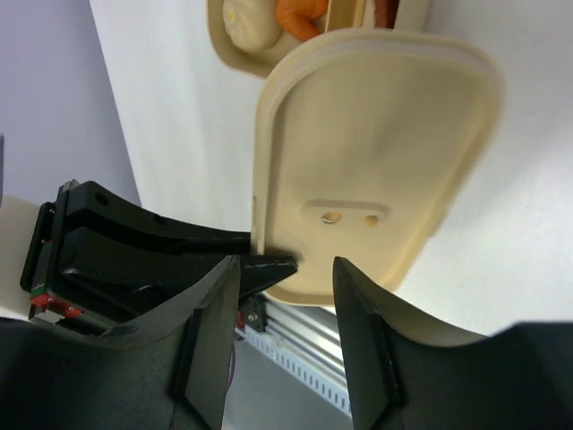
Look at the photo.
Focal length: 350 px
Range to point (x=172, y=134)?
51.5 cm.
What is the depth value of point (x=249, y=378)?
Approximately 63.4 cm.
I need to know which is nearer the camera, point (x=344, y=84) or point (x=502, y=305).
Point (x=344, y=84) is nearer.
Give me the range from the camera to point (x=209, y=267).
I'd estimate 18.7 cm.
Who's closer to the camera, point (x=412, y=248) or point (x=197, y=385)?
Should be point (x=197, y=385).
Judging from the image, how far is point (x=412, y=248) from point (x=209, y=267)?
Somewhere around 11.4 cm.
